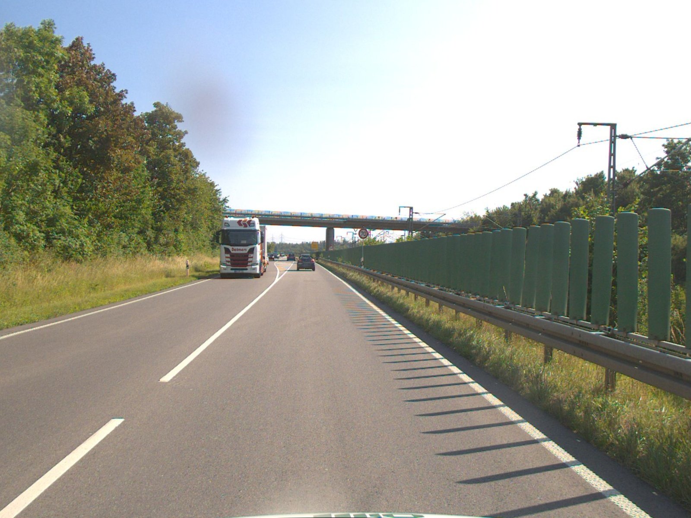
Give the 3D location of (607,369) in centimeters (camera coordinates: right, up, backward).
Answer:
(290, -117, -781)

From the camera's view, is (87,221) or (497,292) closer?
(497,292)

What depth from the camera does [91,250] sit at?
106 feet

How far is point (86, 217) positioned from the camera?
31277 millimetres

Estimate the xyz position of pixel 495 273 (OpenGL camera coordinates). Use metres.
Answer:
(2.71, -0.25, -12.68)

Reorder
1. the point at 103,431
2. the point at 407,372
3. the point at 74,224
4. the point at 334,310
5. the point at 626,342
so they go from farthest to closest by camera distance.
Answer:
the point at 74,224 > the point at 334,310 > the point at 407,372 > the point at 626,342 > the point at 103,431

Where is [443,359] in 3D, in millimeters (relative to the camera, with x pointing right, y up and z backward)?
(1429, -1409, -10239)

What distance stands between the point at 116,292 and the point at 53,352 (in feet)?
52.8

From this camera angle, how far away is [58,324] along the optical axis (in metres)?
15.0

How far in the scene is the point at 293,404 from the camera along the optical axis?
7.12 m

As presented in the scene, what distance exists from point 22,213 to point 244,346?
16450mm

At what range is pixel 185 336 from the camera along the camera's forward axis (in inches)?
507

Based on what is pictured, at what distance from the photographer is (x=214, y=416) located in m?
6.53

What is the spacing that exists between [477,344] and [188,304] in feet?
38.7

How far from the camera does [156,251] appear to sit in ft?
156

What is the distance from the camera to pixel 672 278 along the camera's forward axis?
6.68m

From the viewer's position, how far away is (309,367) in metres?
9.38

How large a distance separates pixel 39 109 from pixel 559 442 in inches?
1179

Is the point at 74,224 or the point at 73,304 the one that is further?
the point at 74,224

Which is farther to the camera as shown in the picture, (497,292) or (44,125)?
(44,125)

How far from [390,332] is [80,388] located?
7.21 metres

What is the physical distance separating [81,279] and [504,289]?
19.5 meters

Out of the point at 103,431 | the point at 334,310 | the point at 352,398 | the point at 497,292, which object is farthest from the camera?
the point at 334,310
